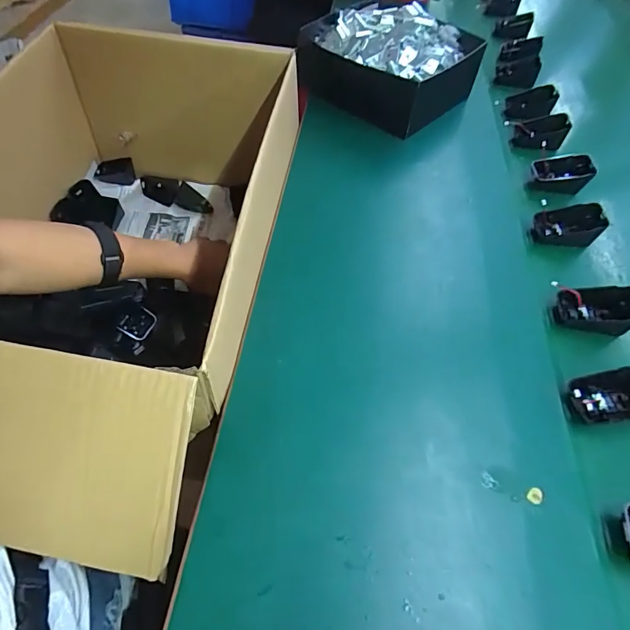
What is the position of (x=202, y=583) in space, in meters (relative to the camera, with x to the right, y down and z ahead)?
(-0.089, 0.203, 0.324)

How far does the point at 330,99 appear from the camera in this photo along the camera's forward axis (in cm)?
66.1

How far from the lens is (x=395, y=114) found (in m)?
0.61

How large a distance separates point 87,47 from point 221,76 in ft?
0.70

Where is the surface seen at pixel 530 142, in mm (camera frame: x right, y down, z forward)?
(311, -258, 644)

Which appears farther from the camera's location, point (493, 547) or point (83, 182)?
point (83, 182)

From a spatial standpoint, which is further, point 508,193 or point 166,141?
point 166,141

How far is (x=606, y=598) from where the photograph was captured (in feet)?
1.14

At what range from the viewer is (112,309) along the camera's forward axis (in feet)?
1.77

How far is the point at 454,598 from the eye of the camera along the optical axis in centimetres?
31.5

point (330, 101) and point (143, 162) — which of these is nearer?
point (330, 101)

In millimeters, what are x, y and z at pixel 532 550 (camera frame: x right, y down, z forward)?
(159, 173, 341)

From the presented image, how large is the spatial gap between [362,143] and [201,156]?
30.8 cm

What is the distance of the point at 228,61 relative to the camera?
1.896ft

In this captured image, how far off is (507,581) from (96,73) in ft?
2.72

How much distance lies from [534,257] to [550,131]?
243 mm

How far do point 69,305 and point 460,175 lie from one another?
552mm

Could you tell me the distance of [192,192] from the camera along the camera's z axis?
0.71m

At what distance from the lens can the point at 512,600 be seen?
1.052 feet

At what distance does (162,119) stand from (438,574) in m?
0.74

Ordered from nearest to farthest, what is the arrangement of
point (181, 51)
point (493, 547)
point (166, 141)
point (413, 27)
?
point (493, 547) < point (181, 51) < point (413, 27) < point (166, 141)

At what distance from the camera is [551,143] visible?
2.133ft

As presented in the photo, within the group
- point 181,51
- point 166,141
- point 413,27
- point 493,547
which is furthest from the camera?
point 166,141
